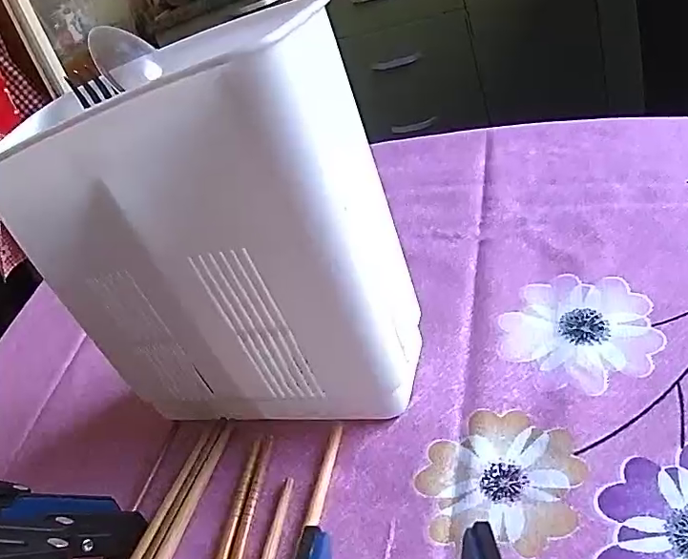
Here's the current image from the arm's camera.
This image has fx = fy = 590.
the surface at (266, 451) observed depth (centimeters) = 24
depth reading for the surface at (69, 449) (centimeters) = 30
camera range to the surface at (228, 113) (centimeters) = 16
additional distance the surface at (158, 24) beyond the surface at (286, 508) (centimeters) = 138
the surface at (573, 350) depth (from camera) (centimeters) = 24
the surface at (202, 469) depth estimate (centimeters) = 25
